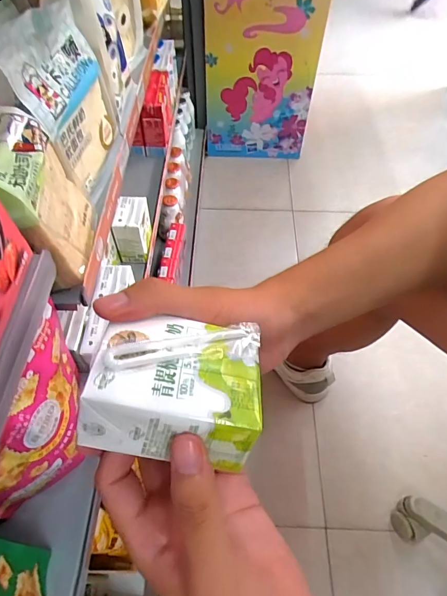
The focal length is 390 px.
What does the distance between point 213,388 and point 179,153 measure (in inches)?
35.98

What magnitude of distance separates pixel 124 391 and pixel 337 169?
136.1 cm

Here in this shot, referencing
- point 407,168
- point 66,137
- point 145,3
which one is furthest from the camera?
point 407,168

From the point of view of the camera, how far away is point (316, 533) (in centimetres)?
70.1

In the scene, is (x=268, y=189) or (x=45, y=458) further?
(x=268, y=189)

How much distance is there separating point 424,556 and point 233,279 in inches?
27.59

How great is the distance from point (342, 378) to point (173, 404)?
0.74m

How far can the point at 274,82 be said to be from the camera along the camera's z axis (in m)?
1.13

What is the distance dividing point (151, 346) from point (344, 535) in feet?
2.29

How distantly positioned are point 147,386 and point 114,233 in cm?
43.1

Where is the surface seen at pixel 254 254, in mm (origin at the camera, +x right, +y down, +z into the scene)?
(88, -123, 1097)

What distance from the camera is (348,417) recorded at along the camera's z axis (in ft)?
2.68

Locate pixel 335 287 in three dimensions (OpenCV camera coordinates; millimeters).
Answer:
(80, -7, 277)

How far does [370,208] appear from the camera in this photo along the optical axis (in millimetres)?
427

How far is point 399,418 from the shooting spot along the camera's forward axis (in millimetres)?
810

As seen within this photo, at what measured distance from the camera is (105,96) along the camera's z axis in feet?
1.41

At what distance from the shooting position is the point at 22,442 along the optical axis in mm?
316

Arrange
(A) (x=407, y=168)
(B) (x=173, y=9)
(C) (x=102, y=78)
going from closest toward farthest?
1. (C) (x=102, y=78)
2. (B) (x=173, y=9)
3. (A) (x=407, y=168)

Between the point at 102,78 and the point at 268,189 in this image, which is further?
the point at 268,189

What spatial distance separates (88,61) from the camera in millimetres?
390

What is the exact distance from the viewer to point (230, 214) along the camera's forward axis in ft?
3.87

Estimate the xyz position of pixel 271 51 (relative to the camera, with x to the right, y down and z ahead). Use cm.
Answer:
(13.1, -68.3, 106.2)
